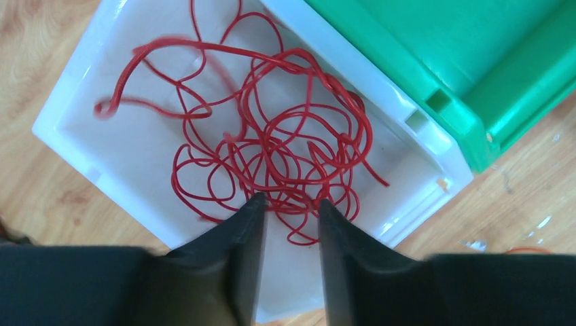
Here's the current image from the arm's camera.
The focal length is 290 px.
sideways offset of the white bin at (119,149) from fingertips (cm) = left by 8.7
